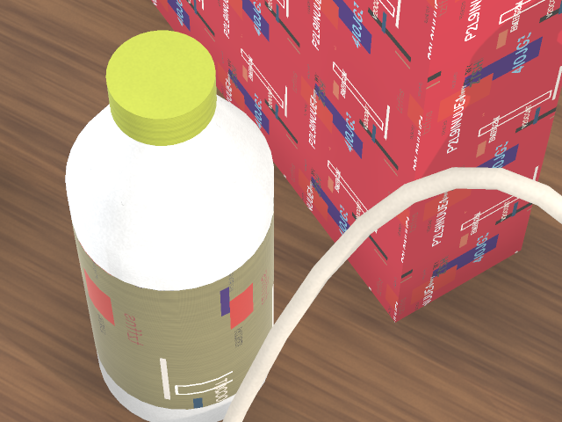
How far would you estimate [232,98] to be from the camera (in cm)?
65.5

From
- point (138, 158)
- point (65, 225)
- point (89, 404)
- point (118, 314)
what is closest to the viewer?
point (138, 158)

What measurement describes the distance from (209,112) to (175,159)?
18mm

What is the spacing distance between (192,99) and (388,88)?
7.7 centimetres

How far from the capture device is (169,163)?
1.568 ft

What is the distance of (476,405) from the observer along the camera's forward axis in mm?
596

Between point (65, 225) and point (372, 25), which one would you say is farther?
point (65, 225)

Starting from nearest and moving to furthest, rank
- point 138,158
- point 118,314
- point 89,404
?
point 138,158
point 118,314
point 89,404

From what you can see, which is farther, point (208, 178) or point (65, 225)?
point (65, 225)

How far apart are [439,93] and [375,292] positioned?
0.442 feet

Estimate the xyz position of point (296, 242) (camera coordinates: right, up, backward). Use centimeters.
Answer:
(0.6, -1.2, -63.0)

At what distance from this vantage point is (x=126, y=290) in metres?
0.513

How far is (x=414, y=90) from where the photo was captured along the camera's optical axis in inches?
19.61

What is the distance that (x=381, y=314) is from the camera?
615mm

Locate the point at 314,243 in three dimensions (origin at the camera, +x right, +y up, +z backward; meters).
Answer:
(0.012, -0.012, -0.630)

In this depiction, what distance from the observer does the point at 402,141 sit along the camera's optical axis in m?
0.525

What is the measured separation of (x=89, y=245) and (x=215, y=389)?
3.45 inches

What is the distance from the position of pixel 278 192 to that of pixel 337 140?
0.072 metres

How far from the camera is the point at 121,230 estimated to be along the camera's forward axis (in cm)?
49.2

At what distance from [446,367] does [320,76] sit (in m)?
0.117

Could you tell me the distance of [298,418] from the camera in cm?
59.3

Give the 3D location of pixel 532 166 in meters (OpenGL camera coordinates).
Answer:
(0.085, 0.015, -0.576)
